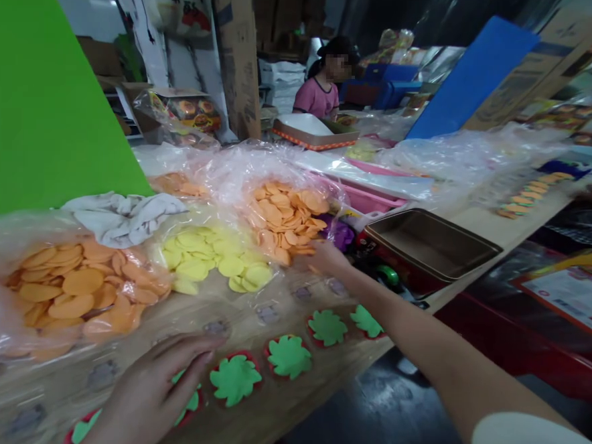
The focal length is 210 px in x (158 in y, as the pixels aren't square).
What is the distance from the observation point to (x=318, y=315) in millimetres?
395

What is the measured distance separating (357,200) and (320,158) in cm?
24.0

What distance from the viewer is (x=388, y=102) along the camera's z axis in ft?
7.068

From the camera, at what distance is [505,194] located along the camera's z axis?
39.33 inches

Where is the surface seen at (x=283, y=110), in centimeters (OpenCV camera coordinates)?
(-21.3, -226.9, 318.2)

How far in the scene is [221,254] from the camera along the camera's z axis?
18.81 inches

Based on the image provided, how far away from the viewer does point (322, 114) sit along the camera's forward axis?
153.7cm

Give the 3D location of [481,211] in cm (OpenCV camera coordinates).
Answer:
(65.9, -5.0, 87.6)

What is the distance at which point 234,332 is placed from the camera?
0.368 meters

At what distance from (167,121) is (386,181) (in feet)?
2.927

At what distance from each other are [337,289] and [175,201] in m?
0.411

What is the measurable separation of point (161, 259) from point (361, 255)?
454mm

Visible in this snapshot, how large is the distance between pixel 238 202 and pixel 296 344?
0.369m

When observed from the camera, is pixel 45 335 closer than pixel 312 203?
Yes

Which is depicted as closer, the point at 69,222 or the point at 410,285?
the point at 69,222

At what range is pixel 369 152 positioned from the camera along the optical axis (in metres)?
1.108

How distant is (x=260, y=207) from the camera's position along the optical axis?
1.671 ft

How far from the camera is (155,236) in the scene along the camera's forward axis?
0.362 meters

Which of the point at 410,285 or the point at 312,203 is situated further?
the point at 312,203

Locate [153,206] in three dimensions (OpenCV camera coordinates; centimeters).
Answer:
(-25.2, -3.7, 33.7)

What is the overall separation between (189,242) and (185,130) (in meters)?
0.687
